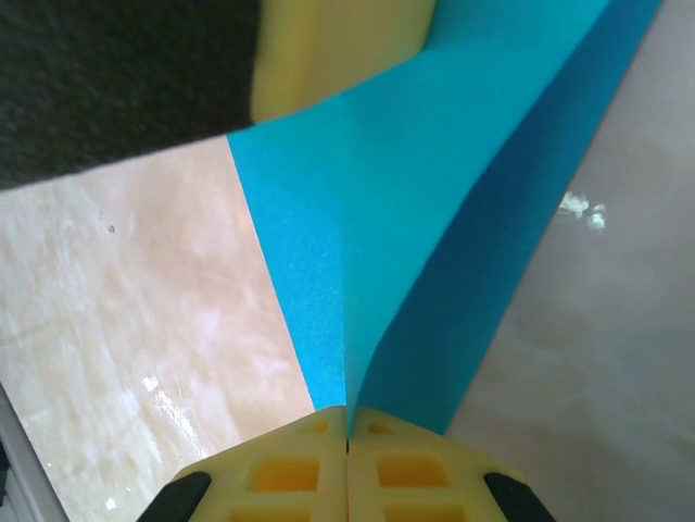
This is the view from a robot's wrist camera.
The scene depth at point (275, 166) is 0.116 m.
The scene depth at point (154, 418) is 0.168 m.
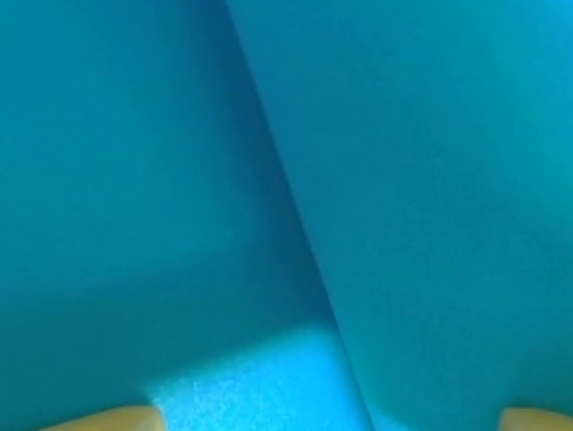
The scene depth at point (176, 310) is 0.088 m.
The scene depth at point (131, 103) is 0.082 m.
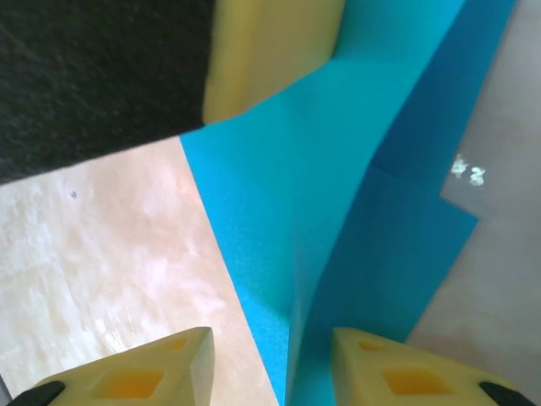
The scene depth at point (444, 347) is 0.085 m.
The scene depth at point (442, 17) is 0.076 m.
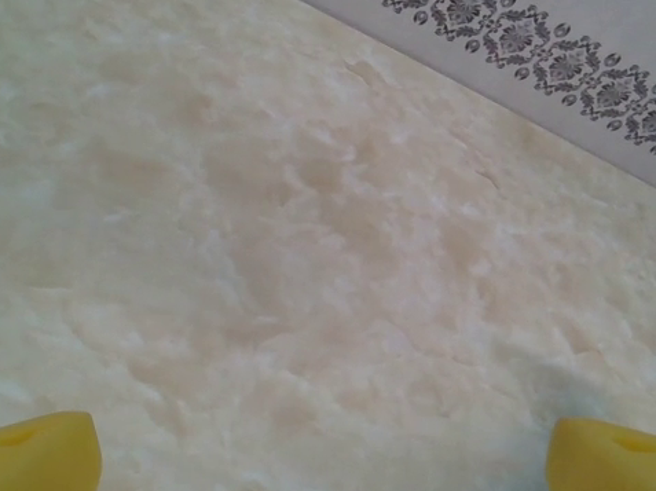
The scene depth at point (235, 153) is 0.407 m.
The scene depth at point (183, 7) is 0.458 m.
